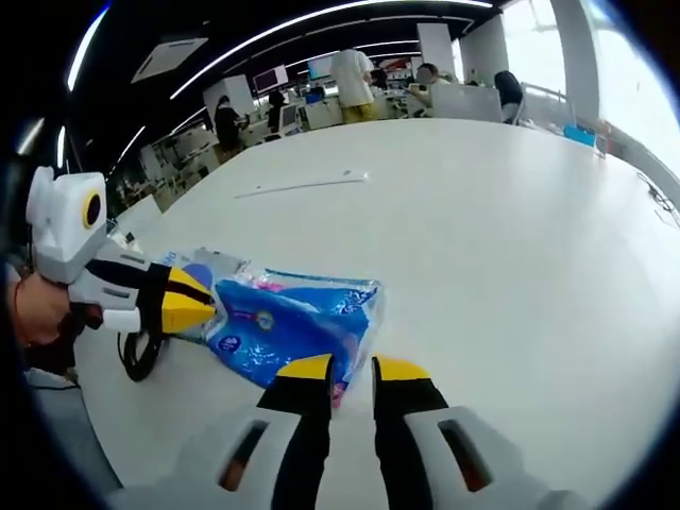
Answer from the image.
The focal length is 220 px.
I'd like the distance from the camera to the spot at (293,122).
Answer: 262.6 cm.
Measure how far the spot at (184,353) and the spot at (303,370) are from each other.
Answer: 18.4 cm.
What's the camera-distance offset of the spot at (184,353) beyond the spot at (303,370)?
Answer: 8.5 cm.
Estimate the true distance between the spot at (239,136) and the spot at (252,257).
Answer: 366.5 cm.
